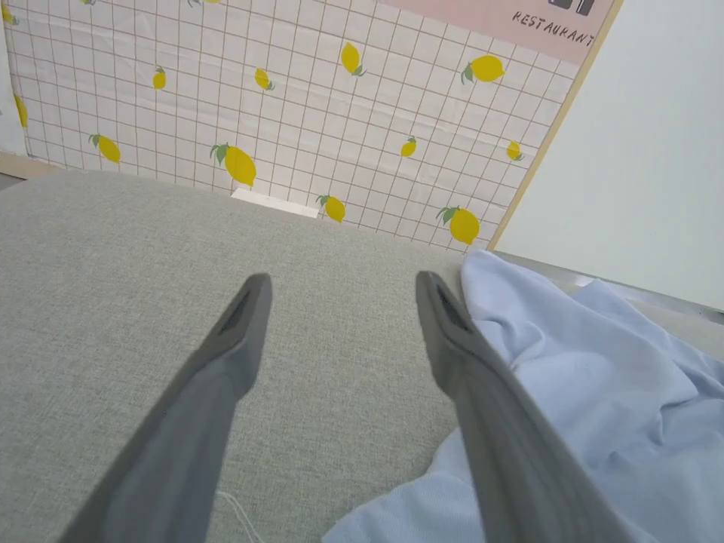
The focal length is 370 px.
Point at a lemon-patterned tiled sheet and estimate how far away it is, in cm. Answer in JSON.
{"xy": [351, 106], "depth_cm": 83.4}
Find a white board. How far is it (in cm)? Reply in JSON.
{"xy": [664, 208], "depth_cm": 104.9}
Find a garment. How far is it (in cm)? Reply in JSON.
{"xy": [697, 468], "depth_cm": 21.5}
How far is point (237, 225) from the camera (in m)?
0.39
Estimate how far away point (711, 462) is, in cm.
21.9
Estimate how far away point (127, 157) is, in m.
0.96
